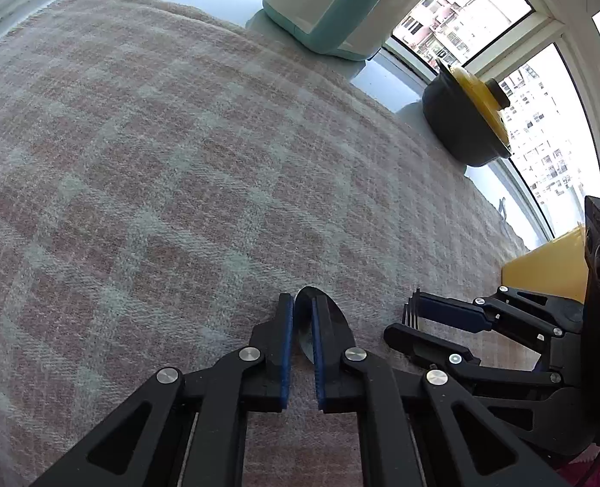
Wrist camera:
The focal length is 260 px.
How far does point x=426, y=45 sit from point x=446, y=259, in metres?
0.429 m
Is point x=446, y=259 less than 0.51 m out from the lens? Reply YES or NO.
YES
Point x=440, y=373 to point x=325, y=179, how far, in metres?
0.135 m
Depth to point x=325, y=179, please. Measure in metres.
0.170 m
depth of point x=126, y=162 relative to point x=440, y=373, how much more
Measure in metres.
0.044 m
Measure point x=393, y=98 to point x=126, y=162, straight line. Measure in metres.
0.307 m
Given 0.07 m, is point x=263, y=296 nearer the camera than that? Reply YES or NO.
NO
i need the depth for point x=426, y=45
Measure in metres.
0.355 m
